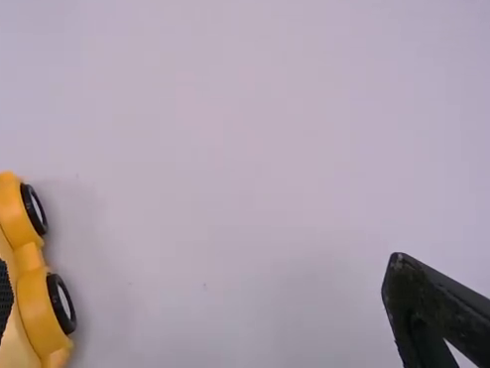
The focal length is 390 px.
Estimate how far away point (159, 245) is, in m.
0.199
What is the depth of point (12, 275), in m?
0.160
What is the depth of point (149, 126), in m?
0.235
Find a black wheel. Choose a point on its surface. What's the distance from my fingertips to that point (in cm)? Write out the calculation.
Where the fingertips would meet: pixel (195, 277), depth ≈ 9.5 cm
Black wheel: pixel (58, 293), depth ≈ 16.3 cm
Ahead = object depth − fingertip depth = 16.3 − 9.5 = 6.8 cm
Right of the fingertips ≈ -5.8 cm
Down from the fingertips ≈ 3.2 cm
Distance = √(ahead² + right² + down²) = √(6.8² + (-5.8)² + 3.2²) = 9.5 cm
